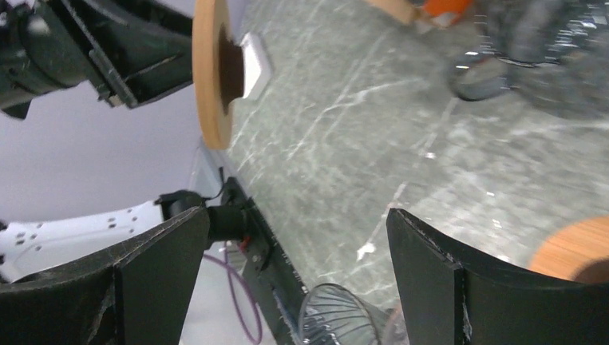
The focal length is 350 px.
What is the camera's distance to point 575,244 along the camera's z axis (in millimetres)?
228

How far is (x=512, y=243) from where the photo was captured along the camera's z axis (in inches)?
10.63

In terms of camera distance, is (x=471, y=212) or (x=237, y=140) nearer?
(x=471, y=212)

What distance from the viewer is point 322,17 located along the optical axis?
0.478m

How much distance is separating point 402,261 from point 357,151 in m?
0.297

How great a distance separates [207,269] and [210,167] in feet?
0.745

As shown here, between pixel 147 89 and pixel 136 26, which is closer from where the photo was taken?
pixel 136 26

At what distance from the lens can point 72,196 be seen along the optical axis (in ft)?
2.460

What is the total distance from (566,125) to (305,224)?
1.074 ft

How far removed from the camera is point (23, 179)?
680 millimetres

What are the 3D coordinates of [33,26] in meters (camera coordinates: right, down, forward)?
(-0.187, -0.101, 0.240)

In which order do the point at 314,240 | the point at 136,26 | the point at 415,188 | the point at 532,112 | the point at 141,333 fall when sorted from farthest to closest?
the point at 314,240, the point at 415,188, the point at 532,112, the point at 136,26, the point at 141,333

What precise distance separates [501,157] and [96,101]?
0.692 m

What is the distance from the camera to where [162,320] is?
0.342ft

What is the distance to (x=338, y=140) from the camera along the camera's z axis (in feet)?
1.452

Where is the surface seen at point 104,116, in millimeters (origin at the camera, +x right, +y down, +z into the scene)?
(-397, -110, 689)

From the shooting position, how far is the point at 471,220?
298 millimetres

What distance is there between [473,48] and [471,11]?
0.034 m

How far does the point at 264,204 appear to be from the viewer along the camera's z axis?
0.585 metres

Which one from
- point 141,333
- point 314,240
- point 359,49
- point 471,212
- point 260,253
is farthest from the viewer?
point 260,253

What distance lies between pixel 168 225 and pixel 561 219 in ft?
0.868

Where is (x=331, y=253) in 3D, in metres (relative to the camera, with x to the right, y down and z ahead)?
(0.035, 0.103, 0.443)
